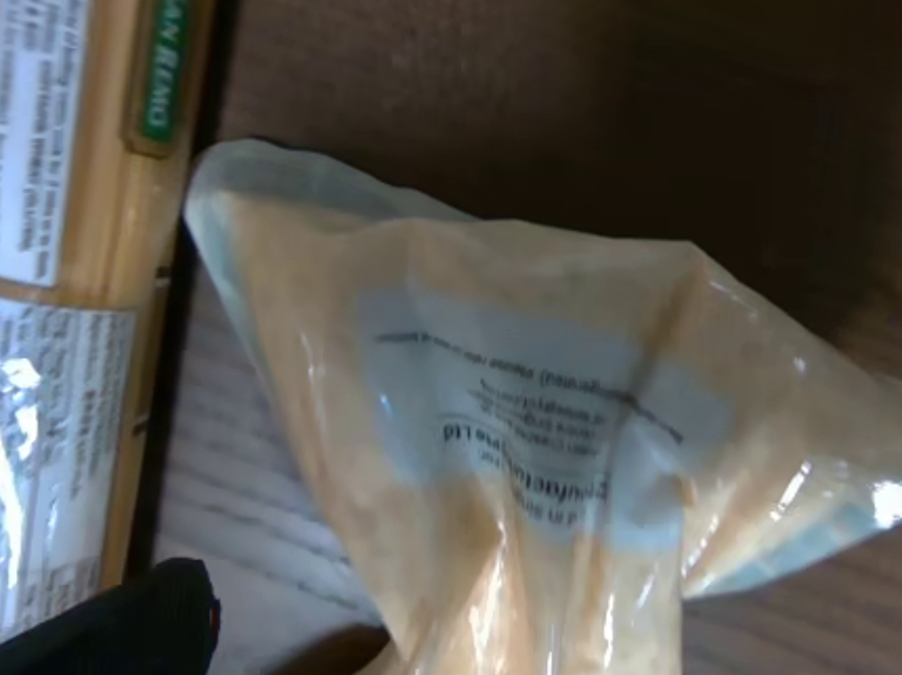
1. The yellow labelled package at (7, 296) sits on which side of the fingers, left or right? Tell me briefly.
Easy: left.
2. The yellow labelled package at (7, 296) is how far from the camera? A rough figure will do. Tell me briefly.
Maybe 11 cm.
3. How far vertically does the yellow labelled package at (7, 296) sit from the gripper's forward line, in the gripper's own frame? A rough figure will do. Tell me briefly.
About 3 cm up.
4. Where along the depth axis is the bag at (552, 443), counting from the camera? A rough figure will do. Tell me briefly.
The depth is 11 cm.
